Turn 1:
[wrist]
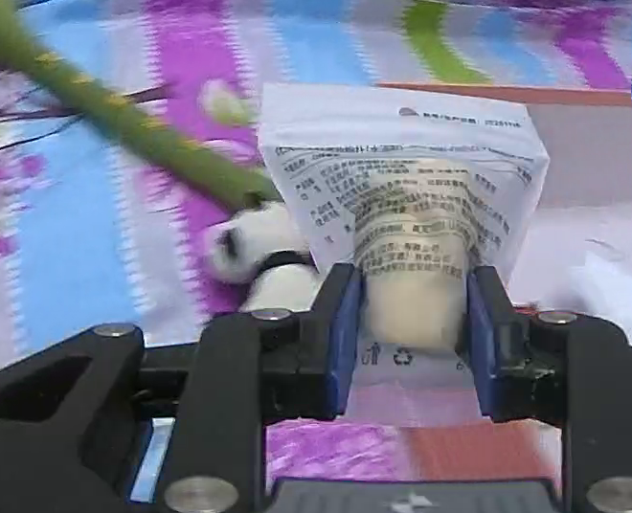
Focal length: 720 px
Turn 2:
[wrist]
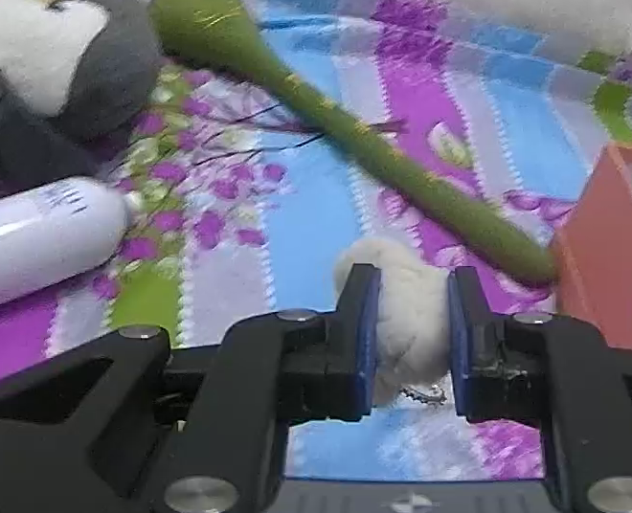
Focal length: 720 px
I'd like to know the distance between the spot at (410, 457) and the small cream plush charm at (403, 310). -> Approximately 11.1 inches.
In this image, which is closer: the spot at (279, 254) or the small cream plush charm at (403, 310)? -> The small cream plush charm at (403, 310).
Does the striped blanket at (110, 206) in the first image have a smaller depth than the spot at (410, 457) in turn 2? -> No.
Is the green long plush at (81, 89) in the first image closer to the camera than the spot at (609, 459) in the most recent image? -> No.
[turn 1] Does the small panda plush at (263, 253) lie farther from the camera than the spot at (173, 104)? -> No.
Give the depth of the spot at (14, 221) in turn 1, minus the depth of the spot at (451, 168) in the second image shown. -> -6.0 inches.
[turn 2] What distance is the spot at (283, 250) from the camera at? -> Approximately 19.8 inches.
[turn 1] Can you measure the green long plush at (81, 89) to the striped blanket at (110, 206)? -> Approximately 4.2 inches.
